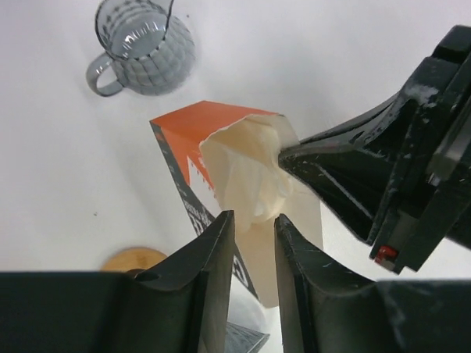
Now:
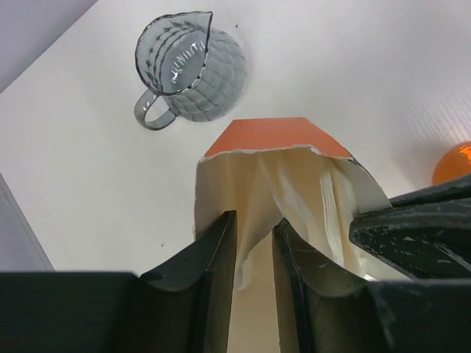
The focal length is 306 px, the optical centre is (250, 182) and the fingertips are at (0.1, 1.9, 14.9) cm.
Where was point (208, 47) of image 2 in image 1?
[169, 24]
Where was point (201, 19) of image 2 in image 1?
out of view
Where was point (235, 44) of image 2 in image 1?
[187, 30]
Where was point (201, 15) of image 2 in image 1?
out of view
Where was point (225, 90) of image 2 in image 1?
[176, 68]
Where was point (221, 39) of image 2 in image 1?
[177, 22]
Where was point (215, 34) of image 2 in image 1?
[172, 17]
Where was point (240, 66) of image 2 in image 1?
[190, 50]
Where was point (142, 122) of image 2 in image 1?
[93, 86]
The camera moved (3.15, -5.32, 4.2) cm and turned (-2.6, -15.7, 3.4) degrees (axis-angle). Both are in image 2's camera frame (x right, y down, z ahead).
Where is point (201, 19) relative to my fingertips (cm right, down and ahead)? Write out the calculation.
In image 1: out of view, so can't triangulate
Depth by eye ≈ 29.0 cm
Right of the camera ≈ -4.7 cm
Down from the camera ≈ -15.6 cm
Offset = (right, down, depth) − fingertips = (-4.7, -15.6, 29.0) − (0.1, 1.9, 14.9) = (-4.8, -17.5, 14.1) cm
Is that point where the fingertips would close? no
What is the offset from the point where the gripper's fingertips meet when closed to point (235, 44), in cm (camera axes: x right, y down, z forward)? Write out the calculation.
In image 1: (187, 30)
Lens distortion: small
Without the rotation = (187, 30) rotated by (2.6, 15.7, -3.4) degrees = (262, 17)
Disparity in x = 262 − 235 = 27 px
Pixels from centre = 262 − 250 = 12 px
Depth = (focal length × move right − pixels from centre × move ahead) / disparity = (306 × 3.15 − 12 × 4.2) / 27 = (963.9 − 50.4) / 27 = 913.5 / 27 = 33.8 cm
Right of the camera = (x − centre x) × depth / focal length = (235 − 250) × 33.8 / 306 = -1.7 cm
Down from the camera = (y − centre y) × depth / focal length = (44 − 182) × 33.8 / 306 = -15.2 cm
Offset = (right, down, depth) − fingertips = (-1.7, -15.2, 33.8) − (0.1, 1.9, 14.9) = (-1.8, -17.1, 18.9) cm
Is that point where the fingertips would close? no
